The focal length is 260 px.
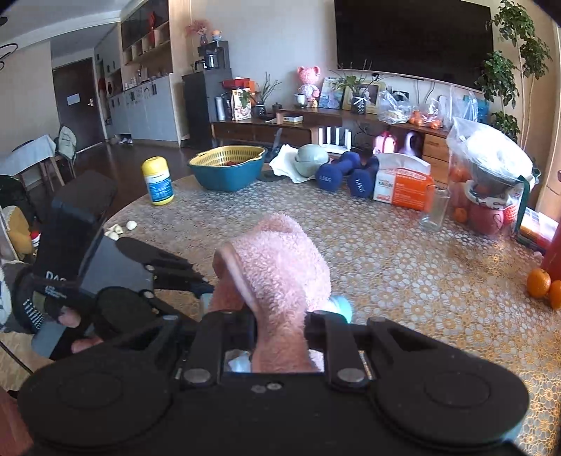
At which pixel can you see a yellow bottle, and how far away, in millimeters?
(157,180), 544 millimeters

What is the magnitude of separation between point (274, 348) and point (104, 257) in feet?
0.504

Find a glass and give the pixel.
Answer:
[437, 210]

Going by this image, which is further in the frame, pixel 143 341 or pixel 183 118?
pixel 183 118

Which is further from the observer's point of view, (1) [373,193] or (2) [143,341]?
(1) [373,193]

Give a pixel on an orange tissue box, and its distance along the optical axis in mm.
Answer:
(403, 186), 488 mm

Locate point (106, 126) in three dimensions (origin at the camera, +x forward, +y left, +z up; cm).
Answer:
(413.0, 342.0, 228.2)

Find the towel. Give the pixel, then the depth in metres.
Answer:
(280, 266), 0.112 metres

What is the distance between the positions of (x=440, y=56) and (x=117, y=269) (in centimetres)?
198.9

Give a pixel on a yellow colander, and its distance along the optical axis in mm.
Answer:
[228, 168], 544 mm

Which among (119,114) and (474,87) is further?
(119,114)

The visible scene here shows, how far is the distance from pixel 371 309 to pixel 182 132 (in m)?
3.238

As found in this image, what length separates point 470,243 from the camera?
39.6cm

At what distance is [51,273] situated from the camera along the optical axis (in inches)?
4.54

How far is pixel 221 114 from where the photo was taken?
7.869 feet

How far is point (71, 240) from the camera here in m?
0.113

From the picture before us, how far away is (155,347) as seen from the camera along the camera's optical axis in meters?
0.064

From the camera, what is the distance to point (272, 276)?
108 millimetres

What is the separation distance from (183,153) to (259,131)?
1105 millimetres

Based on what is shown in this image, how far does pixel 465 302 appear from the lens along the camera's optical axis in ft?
0.949

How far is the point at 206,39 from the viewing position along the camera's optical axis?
2.199m

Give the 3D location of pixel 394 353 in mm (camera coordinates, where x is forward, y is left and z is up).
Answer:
(63, -34, -32)
